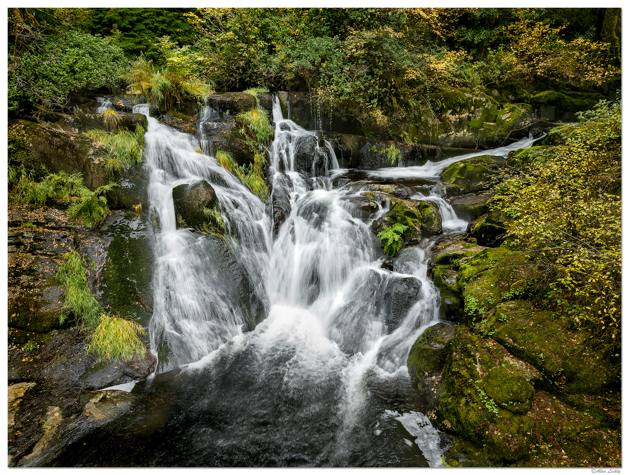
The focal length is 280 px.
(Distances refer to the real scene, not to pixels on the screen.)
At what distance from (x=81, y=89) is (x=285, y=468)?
10.5m

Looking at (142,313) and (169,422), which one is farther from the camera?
(142,313)

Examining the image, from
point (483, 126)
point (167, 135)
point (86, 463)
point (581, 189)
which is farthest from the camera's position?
point (483, 126)

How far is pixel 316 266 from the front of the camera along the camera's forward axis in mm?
7211

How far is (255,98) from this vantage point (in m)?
9.98

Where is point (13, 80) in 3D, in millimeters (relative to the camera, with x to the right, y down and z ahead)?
(-6522, -3389, 6137)

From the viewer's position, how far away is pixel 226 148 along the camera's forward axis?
8297 millimetres

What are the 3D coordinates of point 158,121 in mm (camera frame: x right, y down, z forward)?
(-4611, -3448, 8398)

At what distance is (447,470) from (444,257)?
401 cm

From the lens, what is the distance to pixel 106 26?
11.4 meters

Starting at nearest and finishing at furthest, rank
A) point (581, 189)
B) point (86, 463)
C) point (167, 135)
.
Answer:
1. point (86, 463)
2. point (581, 189)
3. point (167, 135)

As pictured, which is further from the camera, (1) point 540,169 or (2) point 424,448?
(1) point 540,169

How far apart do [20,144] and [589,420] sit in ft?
32.5

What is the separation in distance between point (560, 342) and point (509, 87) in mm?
13023

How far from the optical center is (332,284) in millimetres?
6945

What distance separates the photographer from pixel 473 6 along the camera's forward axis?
4.71 meters

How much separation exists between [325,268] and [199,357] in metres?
3.37

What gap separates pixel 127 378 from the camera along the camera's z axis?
465 cm

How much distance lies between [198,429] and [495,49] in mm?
17113

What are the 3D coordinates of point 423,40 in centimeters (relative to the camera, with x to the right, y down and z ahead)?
(454, -820, 1180)

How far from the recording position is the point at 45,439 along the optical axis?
359 centimetres

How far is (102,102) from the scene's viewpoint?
325 inches

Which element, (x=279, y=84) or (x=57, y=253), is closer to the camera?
(x=57, y=253)
